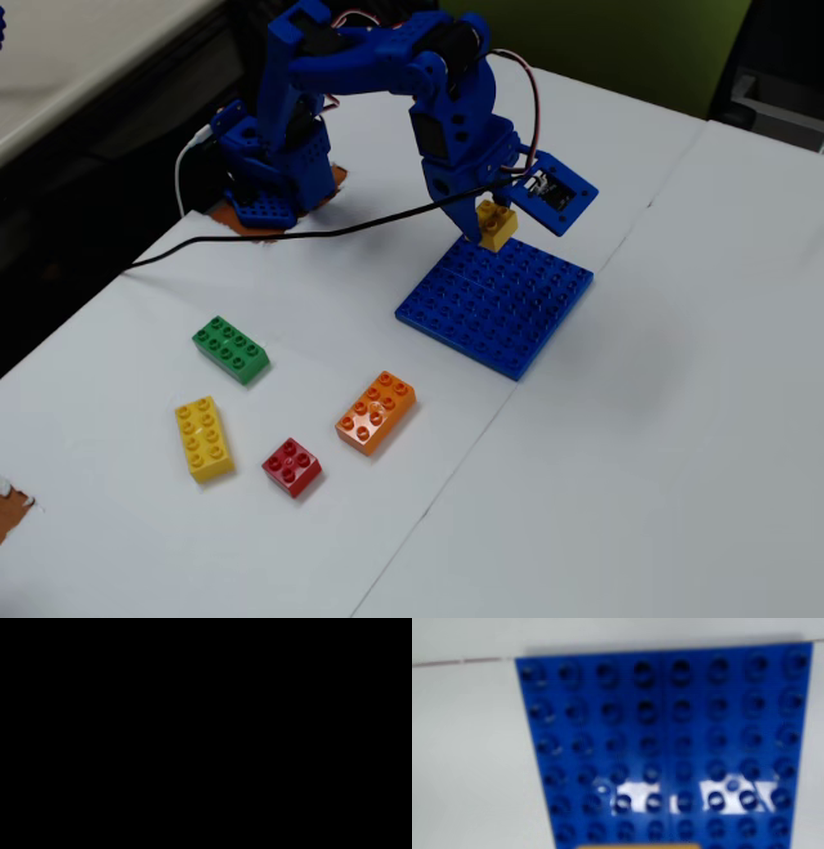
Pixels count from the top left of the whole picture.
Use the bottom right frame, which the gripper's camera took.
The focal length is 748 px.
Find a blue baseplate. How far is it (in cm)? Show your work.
Position in the image: (673, 745)
Endpoints: (541, 778), (798, 764)
Size in pixels = sqrt((798 - 541)^2 + (778 - 764)^2) = 257 px
Physical size ≈ 10.0 cm
Distance from the camera = focal length * physical size / size in pixels = 748 * 10.0 / 257 = 29.1 cm
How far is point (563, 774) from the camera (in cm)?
28.9
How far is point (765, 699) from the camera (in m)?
0.283
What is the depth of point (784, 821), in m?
0.300
